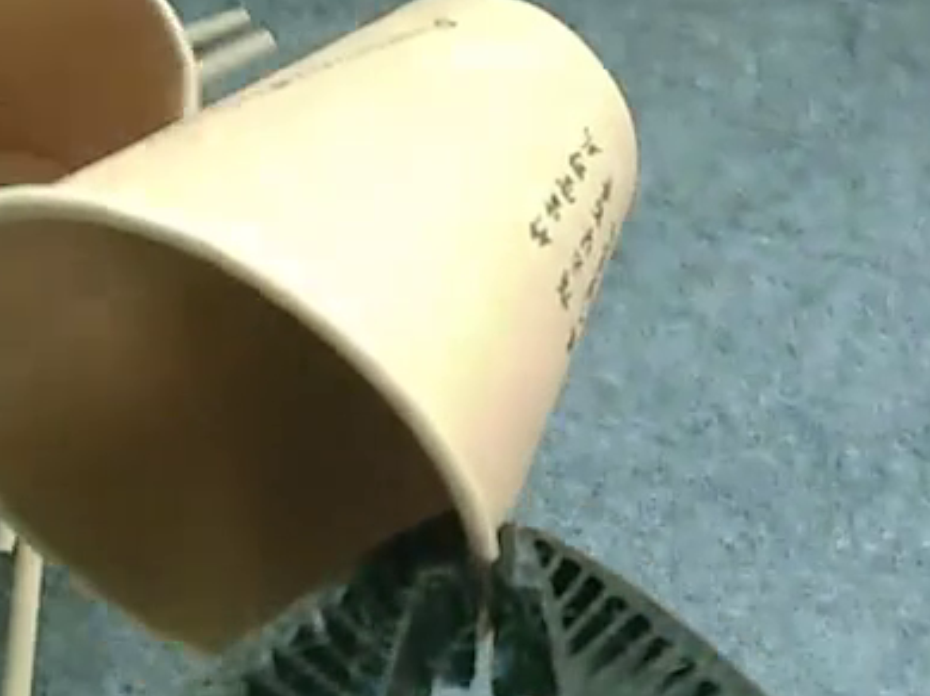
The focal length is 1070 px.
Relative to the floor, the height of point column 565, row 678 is 7.0 inches.
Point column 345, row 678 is 6.8 inches above the floor.
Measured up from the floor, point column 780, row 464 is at 0.0 inches.
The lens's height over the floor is 10.9 inches.
